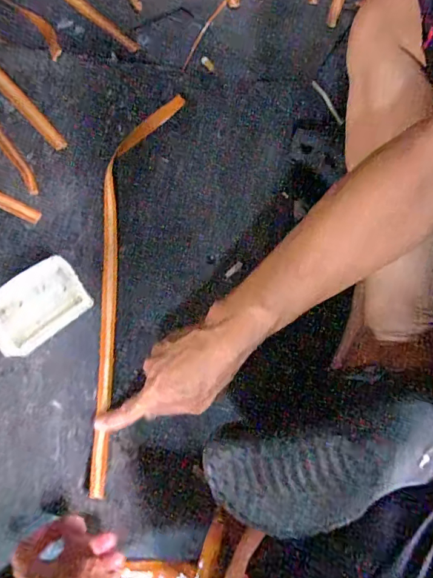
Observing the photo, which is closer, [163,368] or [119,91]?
[163,368]

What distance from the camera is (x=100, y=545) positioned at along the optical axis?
1.370 ft

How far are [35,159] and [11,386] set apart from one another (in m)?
0.262

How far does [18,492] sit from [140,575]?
145mm

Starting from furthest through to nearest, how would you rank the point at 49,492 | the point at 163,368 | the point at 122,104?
the point at 122,104 > the point at 49,492 > the point at 163,368

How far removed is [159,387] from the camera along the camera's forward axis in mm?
415

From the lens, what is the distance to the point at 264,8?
23.49 inches

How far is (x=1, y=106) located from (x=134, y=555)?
1.721 feet

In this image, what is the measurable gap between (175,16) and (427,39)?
1.148 ft

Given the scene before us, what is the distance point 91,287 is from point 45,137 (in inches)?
7.82

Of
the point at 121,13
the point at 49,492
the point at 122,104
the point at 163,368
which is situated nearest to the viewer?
the point at 163,368

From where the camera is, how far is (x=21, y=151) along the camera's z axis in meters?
0.486

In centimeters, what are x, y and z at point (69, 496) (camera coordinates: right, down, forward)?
(-15.0, 20.6, 45.4)

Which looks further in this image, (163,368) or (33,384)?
(33,384)

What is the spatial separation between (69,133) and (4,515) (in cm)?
41.9

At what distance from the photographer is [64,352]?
47.7 centimetres

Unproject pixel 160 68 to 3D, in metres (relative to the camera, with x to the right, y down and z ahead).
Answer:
(-0.076, -0.298, 0.531)

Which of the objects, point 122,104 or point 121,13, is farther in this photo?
point 121,13

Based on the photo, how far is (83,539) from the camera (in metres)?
0.415

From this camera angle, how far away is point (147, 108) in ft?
1.676

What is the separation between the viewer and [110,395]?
0.468 metres

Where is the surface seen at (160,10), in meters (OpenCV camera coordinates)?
(-0.083, -0.409, 0.565)

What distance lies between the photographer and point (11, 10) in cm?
55.4
